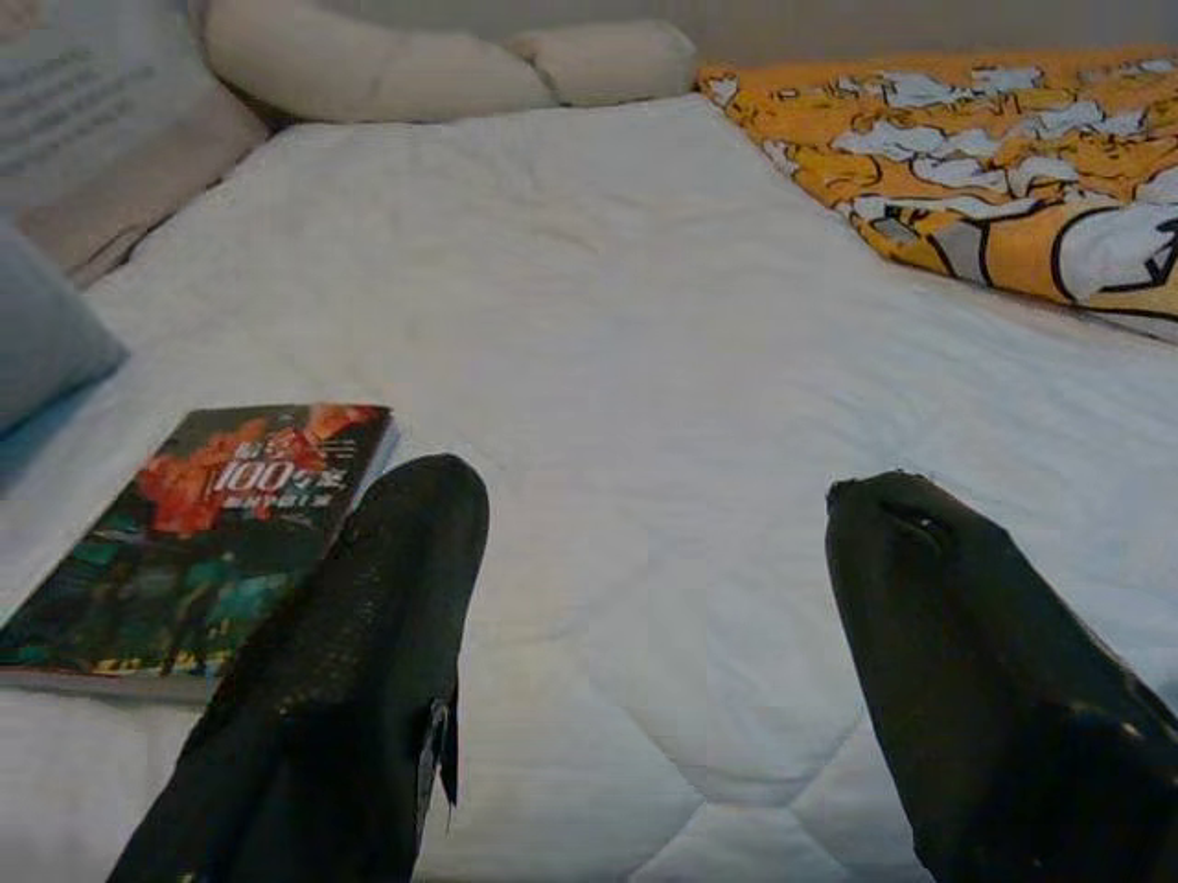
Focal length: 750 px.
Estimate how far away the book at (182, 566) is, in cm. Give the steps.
True size ≈ 20.4 cm
Opposite edges: (89, 676), (324, 403)
Apparent size = sqrt((324 - 89)^2 + (676 - 403)^2) = 360 px
Depth = focal length * true size / apparent size = 750 * 20.4 / 360 = 42.5 cm
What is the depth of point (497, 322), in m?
0.59
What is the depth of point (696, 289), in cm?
62.2
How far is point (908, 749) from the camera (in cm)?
7.8
